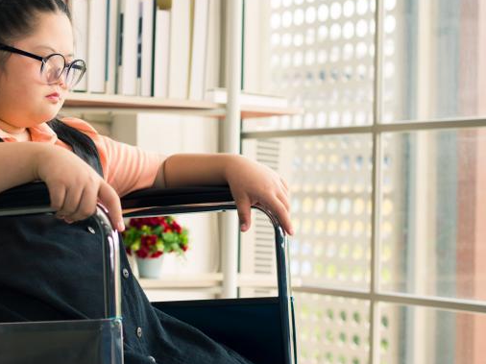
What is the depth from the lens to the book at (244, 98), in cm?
272.9
